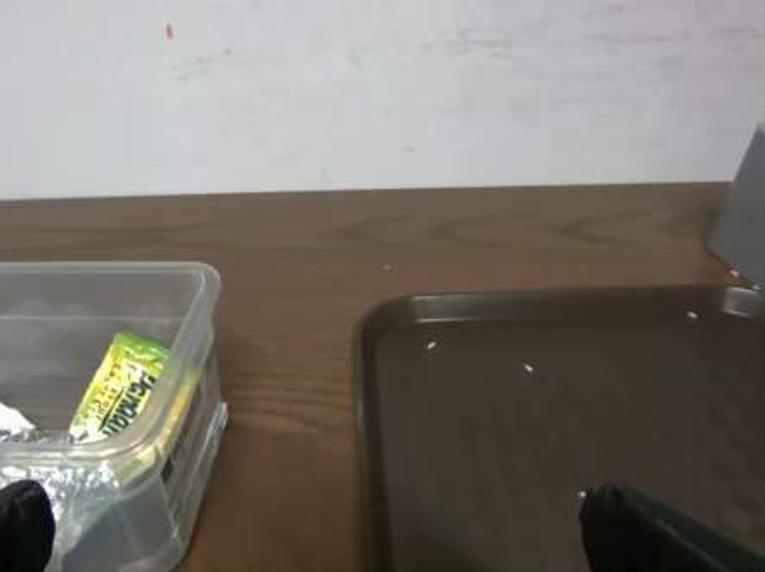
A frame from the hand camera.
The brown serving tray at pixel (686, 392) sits 317 millimetres from the gripper's fingertips.
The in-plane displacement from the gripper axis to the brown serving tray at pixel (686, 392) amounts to 214 millimetres to the right and 114 millimetres down.
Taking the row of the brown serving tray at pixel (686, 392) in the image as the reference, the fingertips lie below it.
